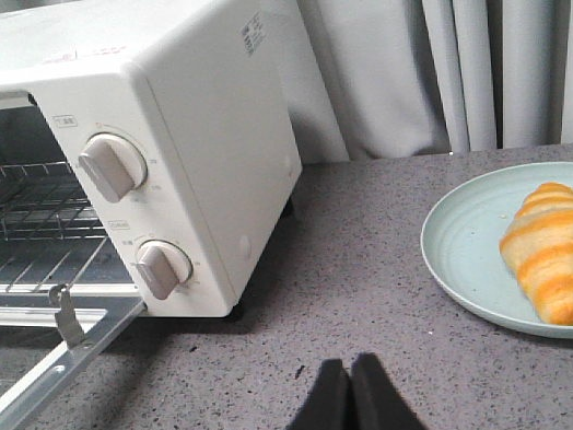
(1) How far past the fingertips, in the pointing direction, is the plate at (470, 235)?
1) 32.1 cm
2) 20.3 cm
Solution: 1) 32.1 cm
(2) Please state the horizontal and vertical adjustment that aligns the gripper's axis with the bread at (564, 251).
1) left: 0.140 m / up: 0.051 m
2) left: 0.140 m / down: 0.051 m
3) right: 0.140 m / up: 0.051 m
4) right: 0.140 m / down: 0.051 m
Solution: 4) right: 0.140 m / down: 0.051 m
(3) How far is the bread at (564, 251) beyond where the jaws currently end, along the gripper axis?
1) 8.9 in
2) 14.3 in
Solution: 1) 8.9 in
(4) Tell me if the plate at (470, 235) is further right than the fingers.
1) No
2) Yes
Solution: 2) Yes
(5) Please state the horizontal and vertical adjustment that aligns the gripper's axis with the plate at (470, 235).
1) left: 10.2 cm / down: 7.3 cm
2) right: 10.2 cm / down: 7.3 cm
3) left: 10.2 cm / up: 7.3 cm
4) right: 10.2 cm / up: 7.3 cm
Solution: 2) right: 10.2 cm / down: 7.3 cm
